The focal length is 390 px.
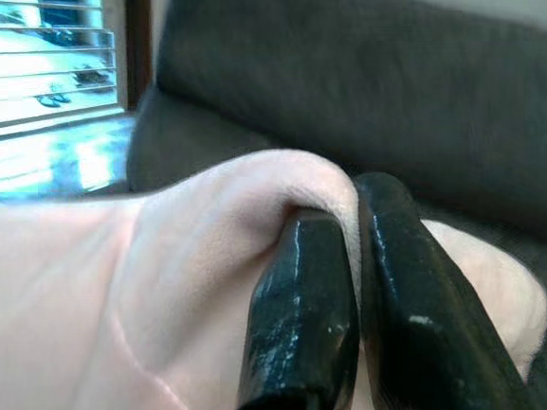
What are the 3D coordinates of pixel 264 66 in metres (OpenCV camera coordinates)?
(-0.012, -0.173, 0.472)

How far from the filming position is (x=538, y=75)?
13.89 inches

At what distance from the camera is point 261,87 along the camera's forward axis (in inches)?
18.99

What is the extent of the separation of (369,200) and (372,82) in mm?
372

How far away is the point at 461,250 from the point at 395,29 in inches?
15.49

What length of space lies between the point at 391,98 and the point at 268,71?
0.510 feet

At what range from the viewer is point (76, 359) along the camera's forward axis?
0.343ft

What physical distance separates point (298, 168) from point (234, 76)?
0.45 meters

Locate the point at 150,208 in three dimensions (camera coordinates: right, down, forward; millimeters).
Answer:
(-37, 1, 115)

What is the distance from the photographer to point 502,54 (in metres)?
0.36

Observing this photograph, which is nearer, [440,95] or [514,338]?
[514,338]

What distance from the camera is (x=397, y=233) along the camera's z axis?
70 millimetres

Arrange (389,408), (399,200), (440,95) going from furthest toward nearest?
(440,95) > (399,200) > (389,408)

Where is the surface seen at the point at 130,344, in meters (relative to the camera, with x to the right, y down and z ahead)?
(-0.035, 0.034, 0.094)

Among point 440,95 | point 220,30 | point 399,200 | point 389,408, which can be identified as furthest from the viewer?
point 220,30

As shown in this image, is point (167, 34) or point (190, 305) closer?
point (190, 305)

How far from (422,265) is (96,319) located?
3.53 inches

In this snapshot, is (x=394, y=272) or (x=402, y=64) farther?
(x=402, y=64)

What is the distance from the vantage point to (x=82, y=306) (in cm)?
11.2

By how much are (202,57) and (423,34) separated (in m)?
0.28

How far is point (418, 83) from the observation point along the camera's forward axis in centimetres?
39.5

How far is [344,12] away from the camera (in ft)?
1.40

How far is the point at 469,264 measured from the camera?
7.6cm
